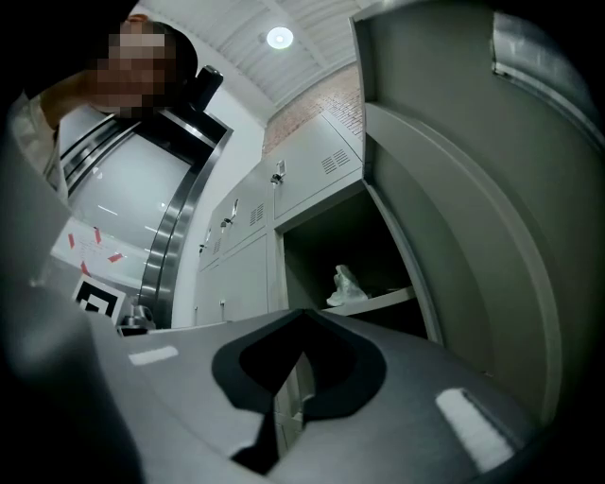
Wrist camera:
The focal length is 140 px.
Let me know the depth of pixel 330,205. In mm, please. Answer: The depth is 312 millimeters.
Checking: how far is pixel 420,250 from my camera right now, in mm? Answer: About 153 millimeters from the camera.
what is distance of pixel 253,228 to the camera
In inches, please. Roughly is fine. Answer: 17 inches, roughly.
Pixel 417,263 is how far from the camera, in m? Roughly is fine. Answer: Close to 0.16 meters.
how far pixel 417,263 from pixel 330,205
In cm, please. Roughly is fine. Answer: Around 21 centimeters, point to point.
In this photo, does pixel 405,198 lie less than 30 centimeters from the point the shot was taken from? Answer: yes
